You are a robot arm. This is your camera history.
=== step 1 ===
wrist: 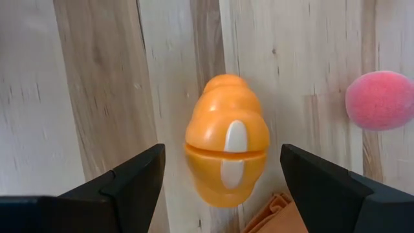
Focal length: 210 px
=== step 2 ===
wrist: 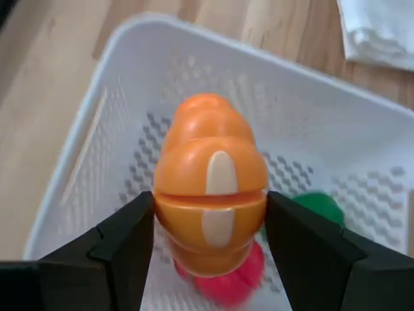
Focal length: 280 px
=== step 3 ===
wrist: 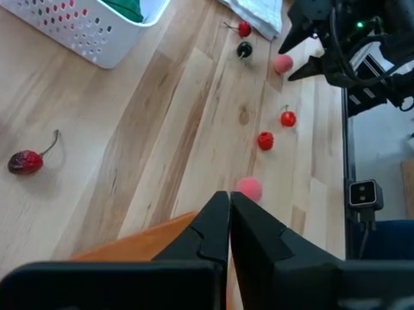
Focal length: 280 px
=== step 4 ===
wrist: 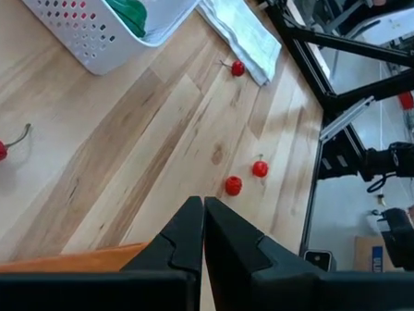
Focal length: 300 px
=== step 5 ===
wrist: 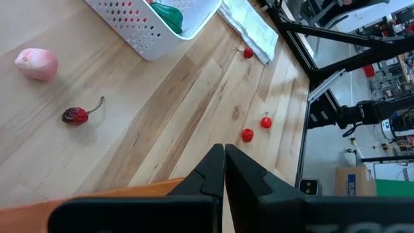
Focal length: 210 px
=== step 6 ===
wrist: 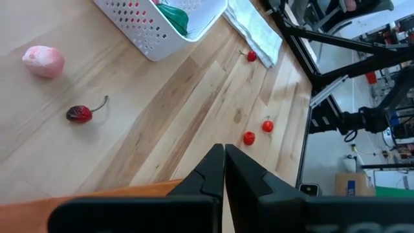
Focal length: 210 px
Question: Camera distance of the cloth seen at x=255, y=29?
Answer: 52.2 centimeters.

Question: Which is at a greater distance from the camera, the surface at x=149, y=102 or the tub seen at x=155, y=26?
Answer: The surface at x=149, y=102.

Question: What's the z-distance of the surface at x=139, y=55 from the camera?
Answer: 29.4 centimeters.

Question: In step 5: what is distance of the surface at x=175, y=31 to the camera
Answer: 30.1 centimeters.

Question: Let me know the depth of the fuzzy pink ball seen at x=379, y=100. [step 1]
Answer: 11.1 centimeters.

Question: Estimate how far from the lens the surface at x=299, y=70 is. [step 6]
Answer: 69.5 centimeters.

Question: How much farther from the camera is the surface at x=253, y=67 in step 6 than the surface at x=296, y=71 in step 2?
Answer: 34.0 centimeters.

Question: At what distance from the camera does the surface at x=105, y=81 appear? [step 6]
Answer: 25.4 centimeters.

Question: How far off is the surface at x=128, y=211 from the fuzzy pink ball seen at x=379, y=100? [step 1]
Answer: 13.2 centimeters.

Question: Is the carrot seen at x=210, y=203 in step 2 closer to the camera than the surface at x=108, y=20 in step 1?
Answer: Yes.

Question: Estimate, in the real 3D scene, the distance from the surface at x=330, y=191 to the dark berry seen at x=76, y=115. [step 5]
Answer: 340.5 centimeters.

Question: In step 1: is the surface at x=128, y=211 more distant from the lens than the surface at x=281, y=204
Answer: No.

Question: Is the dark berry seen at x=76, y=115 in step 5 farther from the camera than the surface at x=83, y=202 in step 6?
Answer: Yes.

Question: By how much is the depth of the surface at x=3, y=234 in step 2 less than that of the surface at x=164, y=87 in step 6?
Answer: 13.3 centimeters.

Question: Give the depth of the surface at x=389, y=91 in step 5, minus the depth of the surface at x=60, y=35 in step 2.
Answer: 444.3 centimeters.

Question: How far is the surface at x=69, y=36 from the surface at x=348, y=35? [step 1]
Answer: 16.3 centimeters.

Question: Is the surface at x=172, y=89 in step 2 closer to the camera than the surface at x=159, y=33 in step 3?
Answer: Yes.

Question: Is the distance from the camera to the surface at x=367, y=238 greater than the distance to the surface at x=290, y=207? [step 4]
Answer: Yes.

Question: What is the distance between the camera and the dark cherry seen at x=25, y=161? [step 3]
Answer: 20.9 centimeters.

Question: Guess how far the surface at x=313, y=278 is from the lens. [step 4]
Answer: 3.9 centimeters.

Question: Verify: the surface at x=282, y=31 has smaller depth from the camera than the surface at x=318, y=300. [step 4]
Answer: No.

